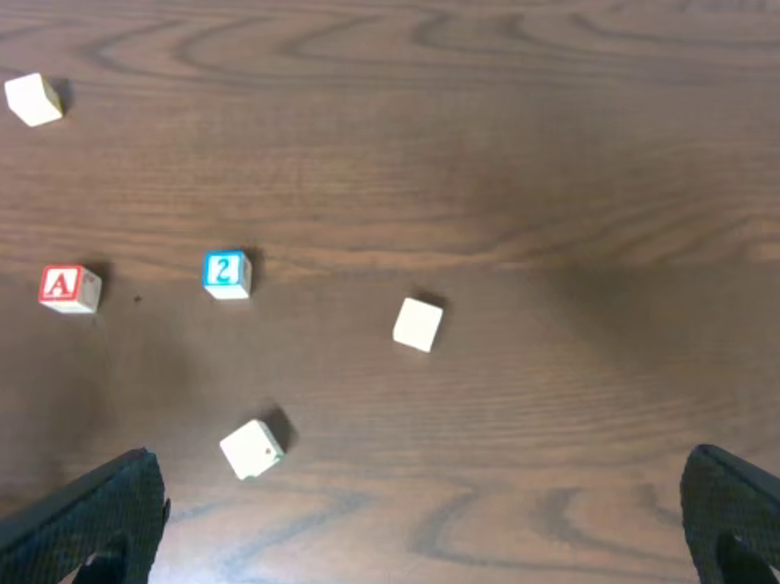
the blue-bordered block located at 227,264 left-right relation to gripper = Left.
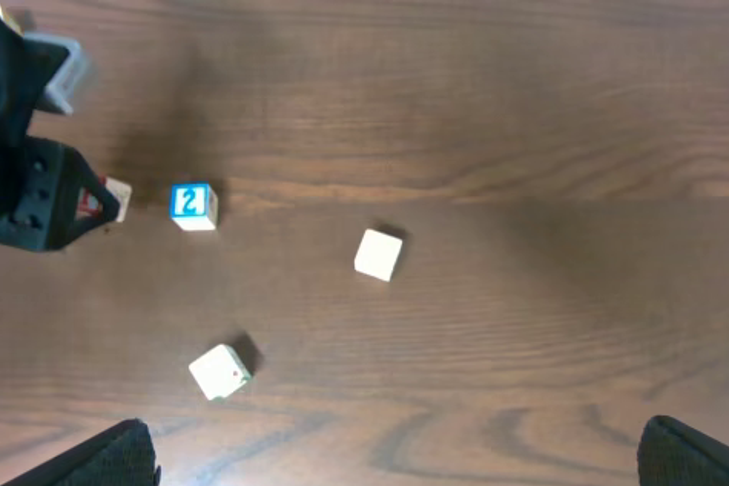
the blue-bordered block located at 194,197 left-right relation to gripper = Left.
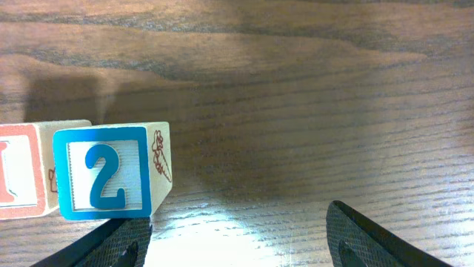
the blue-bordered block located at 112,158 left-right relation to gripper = Left.
